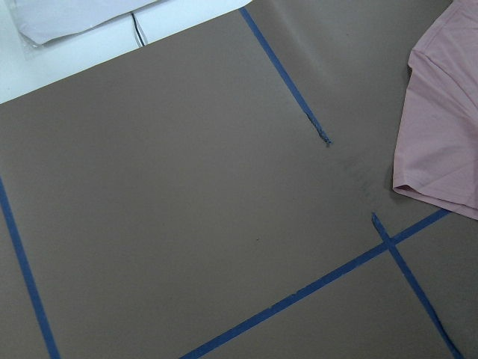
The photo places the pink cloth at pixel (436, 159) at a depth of 46 centimeters.
